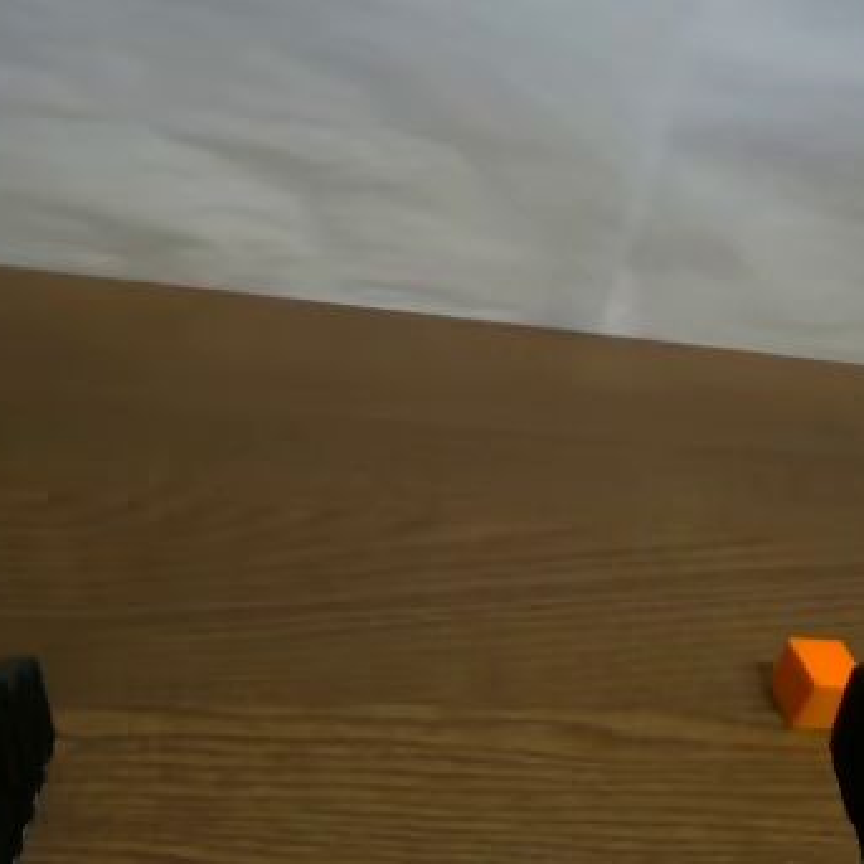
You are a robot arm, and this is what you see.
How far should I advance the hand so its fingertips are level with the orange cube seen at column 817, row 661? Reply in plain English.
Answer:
19.2 cm from the fingertips.
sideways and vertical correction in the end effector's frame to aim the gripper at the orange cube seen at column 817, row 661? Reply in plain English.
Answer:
You'd move 15.5 cm right and 16.9 cm down.
